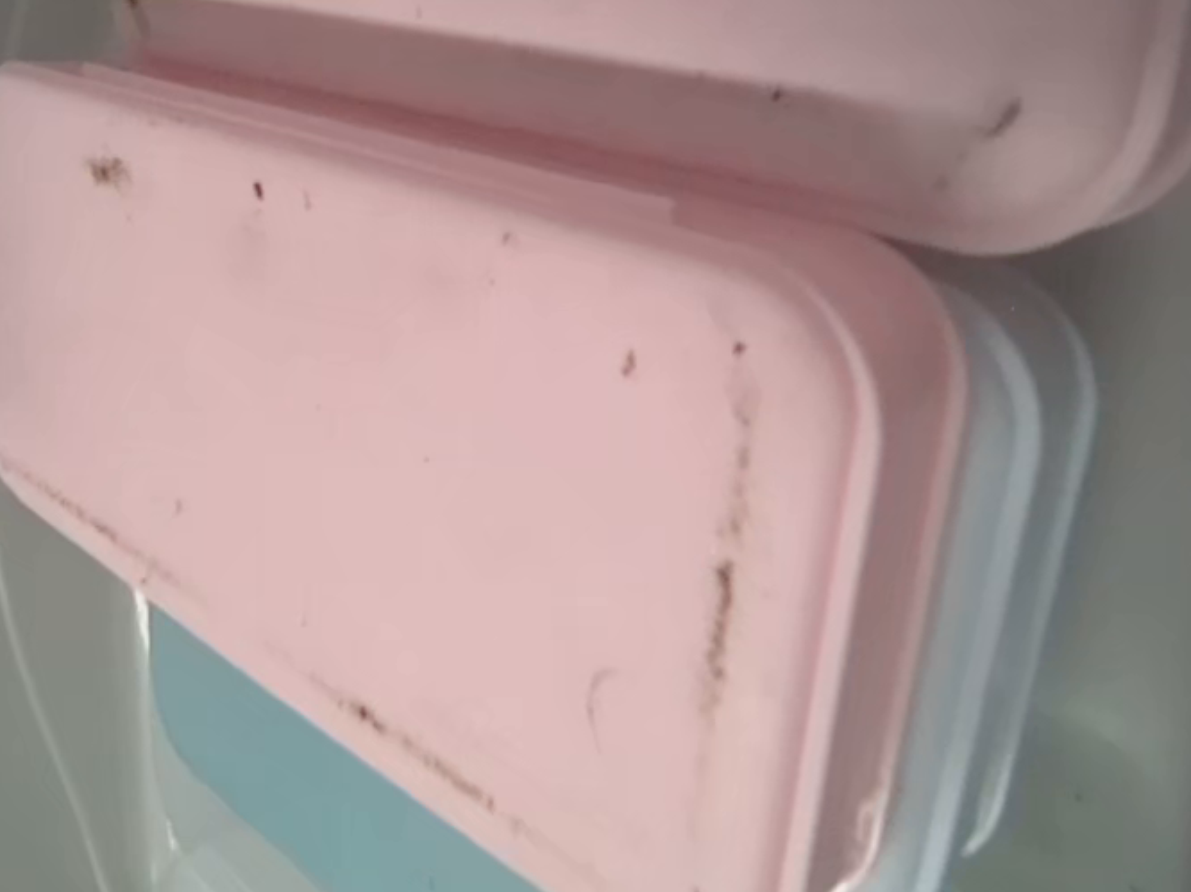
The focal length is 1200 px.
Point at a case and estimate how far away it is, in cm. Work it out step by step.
Pixel: (451, 494)
Opposite edges: (411, 797), (560, 162)
Span in pixels = √((560 - 411)² + (797 - 162)²) = 652 px
True span ≈ 9.1 cm
Distance = focal length × true span / span in pixels = 1200 × 9.1 / 652 = 16.7 cm
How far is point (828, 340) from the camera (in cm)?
12.9
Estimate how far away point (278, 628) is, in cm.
20.0
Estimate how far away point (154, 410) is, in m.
0.22
